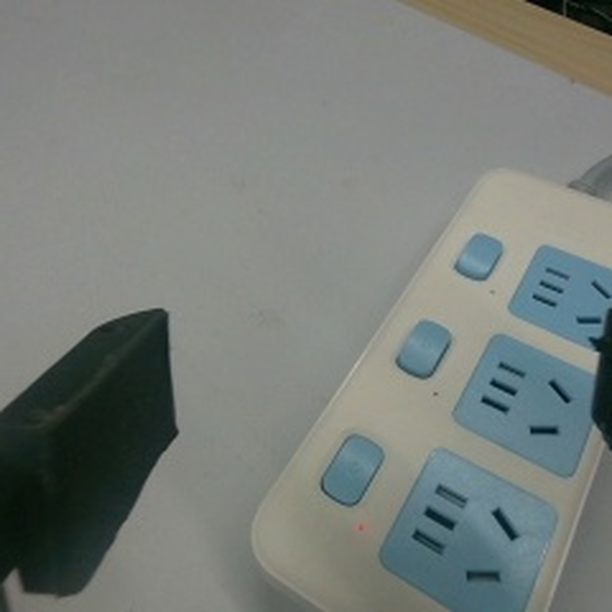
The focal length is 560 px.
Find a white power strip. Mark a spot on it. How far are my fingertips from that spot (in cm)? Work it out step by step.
Where the fingertips would meet: at (379, 337), depth ≈ 11.2 cm
White power strip: at (416, 516), depth ≈ 13.6 cm
Ahead = object depth - fingertip depth = 13.6 - 11.2 = 2.4 cm
Right of the fingertips ≈ 1.1 cm
Down from the fingertips ≈ 4.5 cm
Total distance = √(ahead² + right² + down²) = √(2.4² + 1.1² + 4.5²) = 5.2 cm
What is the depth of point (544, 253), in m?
0.184
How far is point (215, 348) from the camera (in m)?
0.201
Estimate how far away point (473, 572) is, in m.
0.128
